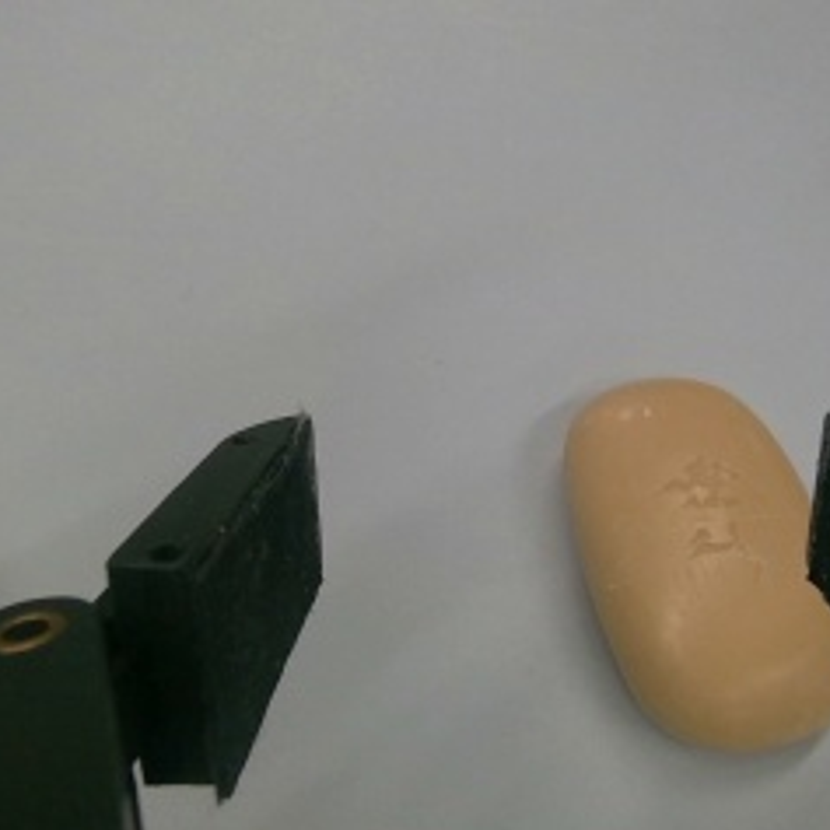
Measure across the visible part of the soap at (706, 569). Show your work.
True span ≈ 8.8 cm
Edges: (648, 382), (761, 746)
Span in pixels = √((761 - 648)² + (746 - 382)²) = 381 px
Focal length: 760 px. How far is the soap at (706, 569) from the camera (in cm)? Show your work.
Depth = focal length × true span / span in pixels = 760 × 8.8 / 381 = 17.6 cm
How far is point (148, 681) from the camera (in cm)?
6.8
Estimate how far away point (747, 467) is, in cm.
17.9
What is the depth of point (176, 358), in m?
0.217
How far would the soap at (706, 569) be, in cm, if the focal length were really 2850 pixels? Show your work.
Depth = focal length × true span / span in pixels = 2850 × 8.8 / 381 = 65.8 cm
